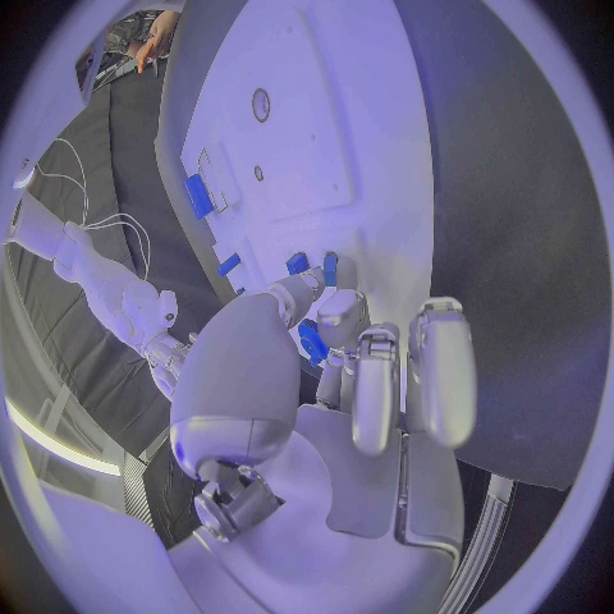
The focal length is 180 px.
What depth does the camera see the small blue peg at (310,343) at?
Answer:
Roughly 214 millimetres
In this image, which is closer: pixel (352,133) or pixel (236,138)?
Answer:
Pixel (352,133)
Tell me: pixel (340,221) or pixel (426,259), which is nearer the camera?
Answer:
Pixel (426,259)
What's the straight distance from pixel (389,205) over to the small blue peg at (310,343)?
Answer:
Roughly 155 millimetres
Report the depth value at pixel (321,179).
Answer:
Roughly 109 millimetres
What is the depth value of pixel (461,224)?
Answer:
Roughly 74 millimetres
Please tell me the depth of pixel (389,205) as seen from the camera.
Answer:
Roughly 96 millimetres
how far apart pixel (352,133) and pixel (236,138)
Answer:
Roughly 127 millimetres
